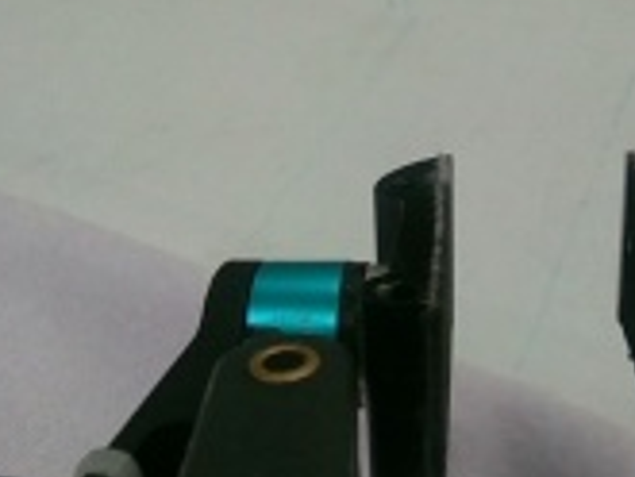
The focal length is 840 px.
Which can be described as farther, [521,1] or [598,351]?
[521,1]

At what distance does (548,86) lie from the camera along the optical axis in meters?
0.232

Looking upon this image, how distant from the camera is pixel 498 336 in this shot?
0.591 ft

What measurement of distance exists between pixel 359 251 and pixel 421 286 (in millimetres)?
124

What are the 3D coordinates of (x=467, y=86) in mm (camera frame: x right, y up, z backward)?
(44, 44, -237)

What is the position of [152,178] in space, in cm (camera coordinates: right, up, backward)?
(-4.2, 1.6, -22.8)

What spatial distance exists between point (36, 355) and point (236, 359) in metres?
0.135

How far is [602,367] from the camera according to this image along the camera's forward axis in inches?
6.73

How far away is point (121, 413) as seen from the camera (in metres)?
0.182

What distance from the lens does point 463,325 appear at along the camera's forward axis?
0.183 m

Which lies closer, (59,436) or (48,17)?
(59,436)

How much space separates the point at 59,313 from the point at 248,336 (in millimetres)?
133

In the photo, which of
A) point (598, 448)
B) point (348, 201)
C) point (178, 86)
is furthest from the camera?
point (178, 86)

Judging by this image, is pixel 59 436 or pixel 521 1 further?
pixel 521 1

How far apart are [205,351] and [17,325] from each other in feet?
0.443

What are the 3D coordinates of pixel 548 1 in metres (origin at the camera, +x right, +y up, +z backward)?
(0.075, 0.077, -0.260)

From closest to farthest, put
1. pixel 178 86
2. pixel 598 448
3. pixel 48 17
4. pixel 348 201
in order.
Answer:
pixel 598 448
pixel 348 201
pixel 178 86
pixel 48 17

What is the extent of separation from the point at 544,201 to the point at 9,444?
12.9cm

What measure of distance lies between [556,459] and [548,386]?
0.053 ft

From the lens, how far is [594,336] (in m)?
0.176

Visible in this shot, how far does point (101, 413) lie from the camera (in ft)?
0.600

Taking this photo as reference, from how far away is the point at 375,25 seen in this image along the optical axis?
0.262 m

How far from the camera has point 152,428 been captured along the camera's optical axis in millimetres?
74
